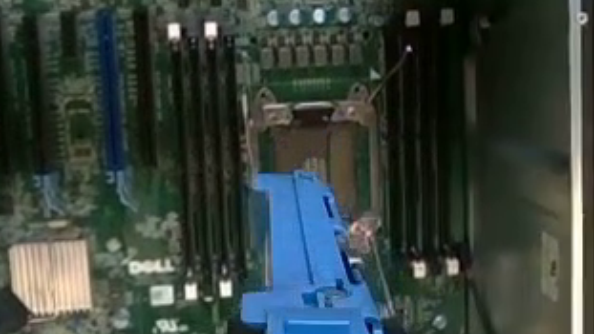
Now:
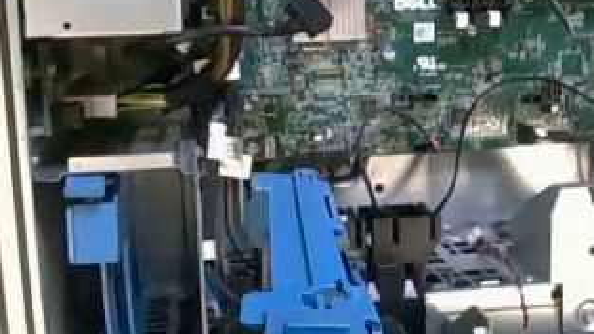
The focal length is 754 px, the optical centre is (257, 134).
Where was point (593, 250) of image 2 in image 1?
out of view
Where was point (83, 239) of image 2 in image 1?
out of view
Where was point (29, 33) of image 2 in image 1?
out of view
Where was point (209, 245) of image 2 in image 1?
out of view
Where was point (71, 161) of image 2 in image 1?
out of view
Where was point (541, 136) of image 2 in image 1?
out of view
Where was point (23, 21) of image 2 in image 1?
out of view
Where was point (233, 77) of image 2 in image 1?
out of view
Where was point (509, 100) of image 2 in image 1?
out of view
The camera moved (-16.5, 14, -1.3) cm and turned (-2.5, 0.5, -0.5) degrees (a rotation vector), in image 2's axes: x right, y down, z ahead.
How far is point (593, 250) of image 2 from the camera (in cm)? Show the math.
Same point in image 1: out of view, so can't triangulate
Depth by eye ≈ 41.1 cm
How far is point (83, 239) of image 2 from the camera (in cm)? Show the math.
Same point in image 1: out of view, so can't triangulate
Depth by eye ≈ 32.4 cm
